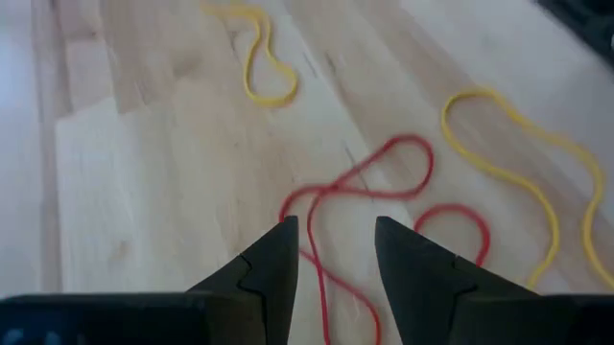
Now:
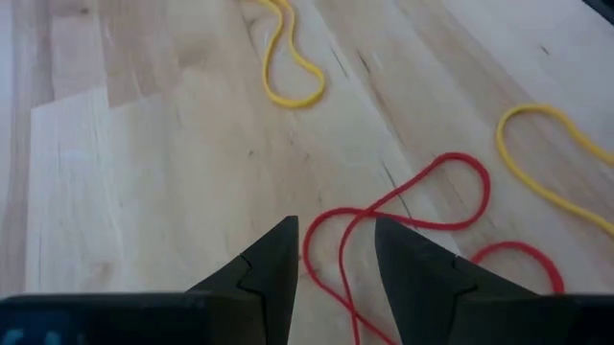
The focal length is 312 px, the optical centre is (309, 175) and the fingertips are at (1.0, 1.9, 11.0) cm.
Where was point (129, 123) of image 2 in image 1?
[135, 127]
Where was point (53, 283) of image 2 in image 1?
[83, 258]
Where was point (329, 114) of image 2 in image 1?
[301, 109]
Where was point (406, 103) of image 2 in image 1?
[366, 95]
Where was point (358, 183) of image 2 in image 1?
[325, 164]
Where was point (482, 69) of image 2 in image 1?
[432, 61]
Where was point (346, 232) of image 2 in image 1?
[313, 204]
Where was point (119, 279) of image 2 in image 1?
[135, 255]
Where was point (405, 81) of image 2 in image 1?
[365, 77]
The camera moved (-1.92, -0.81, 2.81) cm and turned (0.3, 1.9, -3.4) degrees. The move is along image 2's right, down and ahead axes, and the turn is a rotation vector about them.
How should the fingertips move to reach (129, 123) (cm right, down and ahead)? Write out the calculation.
Match in image 1: (135, 127)
Lens distortion: small
Without the rotation = (135, 127) rotated by (-0.3, -1.9, 3.4) degrees = (125, 117)
Parallax in y = 117 − 123 = -6 px, too small to triangulate
Depth ≈ 16.6 cm
Right of the camera = (x − centre x) × depth ÷ focal length = (129 − 309) × 16.6 ÷ 312 = -9.6 cm
Down from the camera = (y − centre y) × depth ÷ focal length = (123 − 175) × 16.6 ÷ 312 = -2.8 cm
Offset = (right, down, depth) − fingertips = (-9.6, -2.8, 16.6) − (1.0, 1.9, 11.0) = (-10.6, -4.7, 5.6) cm
Between the fingers? no
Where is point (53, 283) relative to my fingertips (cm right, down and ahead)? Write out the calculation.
Match in image 1: (83, 258)
Lens distortion: small
Without the rotation = (83, 258) rotated by (-0.3, -1.9, 3.4) degrees = (62, 248)
Parallax in y = 248 − 283 = -35 px
Pixels from centre = 248 − 175 = 73 px
Depth = (focal length × move down − pixels from centre × move ahead) ÷ parallax = (312 × (-0.81) − 73 × 2.81) ÷ (-35) = (-252.72 − 205.13) ÷ (-35) = -457.85 ÷ (-35) = 13.1 cm
Right of the camera ≈ -10.9 cm
Down from the camera ≈ 4.6 cm
Offset = (right, down, depth) − fingertips = (-10.9, 4.6, 13.1) − (1.0, 1.9, 11.0) = (-11.9, 2.7, 2.1) cm
Between the fingers? no
